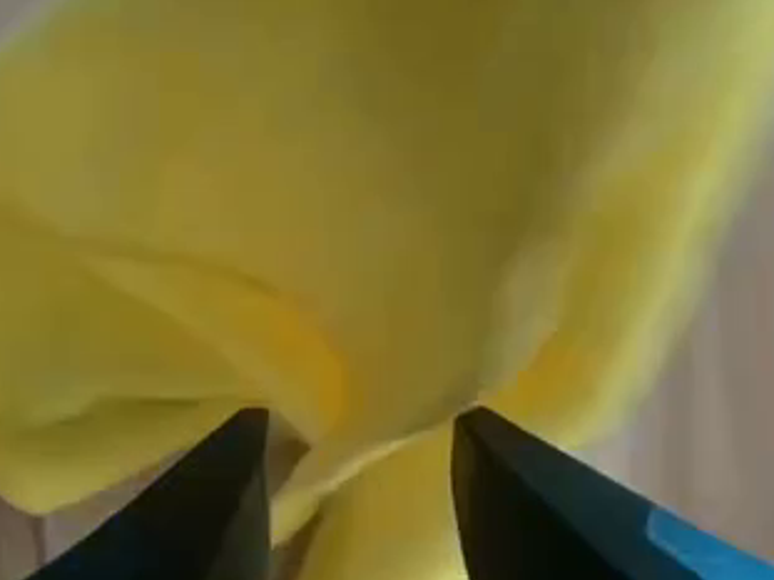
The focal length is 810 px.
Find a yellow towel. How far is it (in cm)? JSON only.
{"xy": [324, 185], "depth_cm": 24.3}
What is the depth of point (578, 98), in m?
0.24
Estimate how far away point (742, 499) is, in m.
0.27
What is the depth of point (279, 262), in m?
0.24
